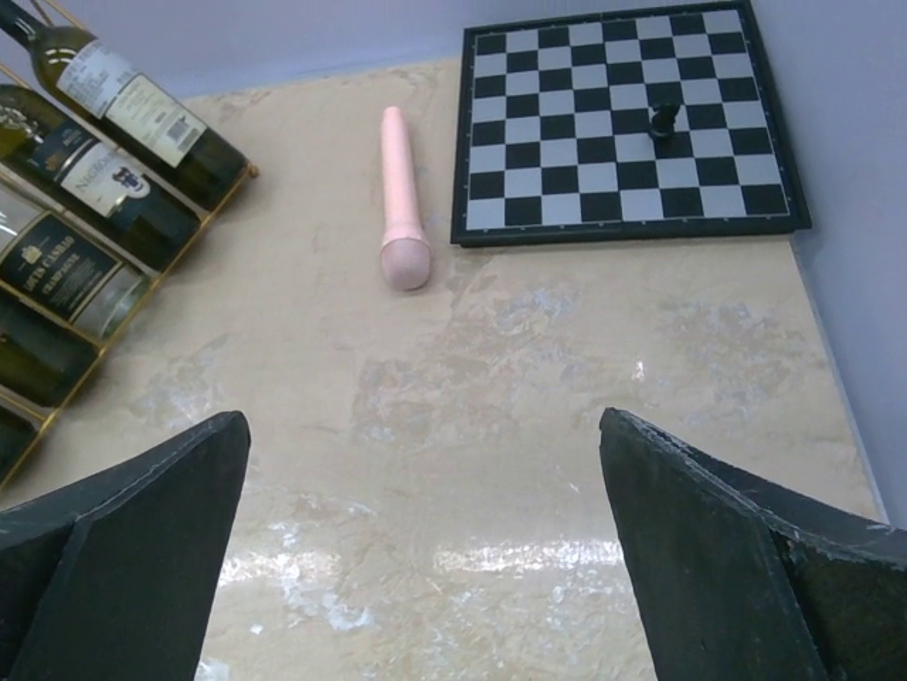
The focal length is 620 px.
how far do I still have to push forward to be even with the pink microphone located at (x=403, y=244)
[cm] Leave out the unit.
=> 37.0
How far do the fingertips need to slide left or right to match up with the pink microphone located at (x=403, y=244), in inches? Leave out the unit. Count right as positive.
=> -0.7
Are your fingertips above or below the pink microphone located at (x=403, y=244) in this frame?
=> below
